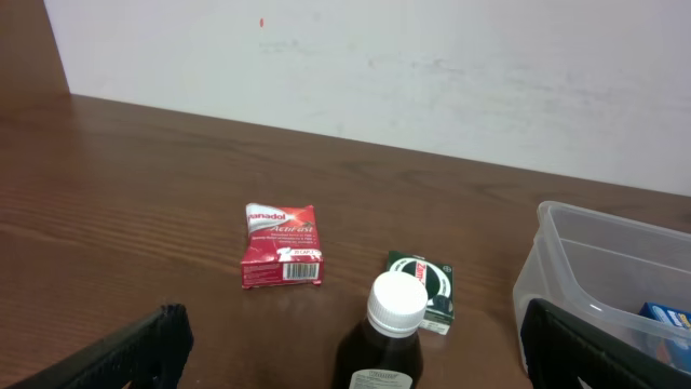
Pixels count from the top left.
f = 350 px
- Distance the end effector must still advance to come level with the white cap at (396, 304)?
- 6.2 cm in the pointing direction.
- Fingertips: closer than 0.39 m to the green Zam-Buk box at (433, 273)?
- Yes
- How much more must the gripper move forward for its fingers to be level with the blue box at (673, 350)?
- That'd be 8.0 cm.
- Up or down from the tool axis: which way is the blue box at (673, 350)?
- For pointing at the blue box at (673, 350), the required vertical shift in the end effector's frame is down.
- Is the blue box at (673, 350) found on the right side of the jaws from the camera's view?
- Yes
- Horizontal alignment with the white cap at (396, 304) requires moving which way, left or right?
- It's right for the white cap at (396, 304).
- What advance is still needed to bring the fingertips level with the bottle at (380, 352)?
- 5.9 cm.
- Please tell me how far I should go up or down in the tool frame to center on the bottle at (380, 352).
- For the arm to point straight at the bottle at (380, 352), its up/down shift in the gripper's own frame is 8.4 cm down.
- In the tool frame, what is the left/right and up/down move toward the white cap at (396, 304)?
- Aligning the claw with the white cap at (396, 304) in the gripper frame takes 2.5 cm to the right and 5.3 cm down.
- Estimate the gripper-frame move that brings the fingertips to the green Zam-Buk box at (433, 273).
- Go 7.7 cm to the right, 13.1 cm down and 18.3 cm forward.
